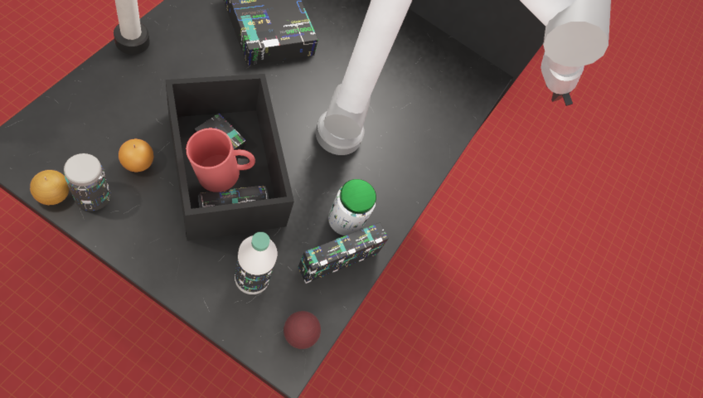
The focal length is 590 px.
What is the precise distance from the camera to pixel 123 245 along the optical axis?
112.3 centimetres

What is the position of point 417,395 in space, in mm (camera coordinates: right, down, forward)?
(231, 689, 2061)

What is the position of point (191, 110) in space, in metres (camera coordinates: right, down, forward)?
(-0.345, -0.190, 1.261)

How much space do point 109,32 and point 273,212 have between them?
5.662ft

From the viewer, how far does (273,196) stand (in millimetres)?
1235

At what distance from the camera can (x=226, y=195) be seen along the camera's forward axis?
1.155 meters

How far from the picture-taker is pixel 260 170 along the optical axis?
49.46 inches

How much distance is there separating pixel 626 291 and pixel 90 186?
216.9 centimetres

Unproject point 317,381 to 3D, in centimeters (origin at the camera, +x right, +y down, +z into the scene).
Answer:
(-11.5, 62.2, 200.7)

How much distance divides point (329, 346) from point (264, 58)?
0.678m

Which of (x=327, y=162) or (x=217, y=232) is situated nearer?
(x=217, y=232)

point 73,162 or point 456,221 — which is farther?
point 456,221

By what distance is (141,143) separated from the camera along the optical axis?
3.809 ft

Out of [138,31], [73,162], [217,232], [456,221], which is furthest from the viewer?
[456,221]

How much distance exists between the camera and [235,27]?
1.399 meters

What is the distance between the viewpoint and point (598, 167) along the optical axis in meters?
2.715

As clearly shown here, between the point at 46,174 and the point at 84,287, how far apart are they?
100.5cm

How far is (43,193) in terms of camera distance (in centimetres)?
107.9

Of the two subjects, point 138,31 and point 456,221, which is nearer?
point 138,31

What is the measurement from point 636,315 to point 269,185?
6.050ft

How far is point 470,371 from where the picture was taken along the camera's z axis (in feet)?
7.026

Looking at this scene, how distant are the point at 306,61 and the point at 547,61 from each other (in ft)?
2.180

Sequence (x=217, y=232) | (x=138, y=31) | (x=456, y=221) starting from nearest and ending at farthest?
(x=217, y=232) → (x=138, y=31) → (x=456, y=221)
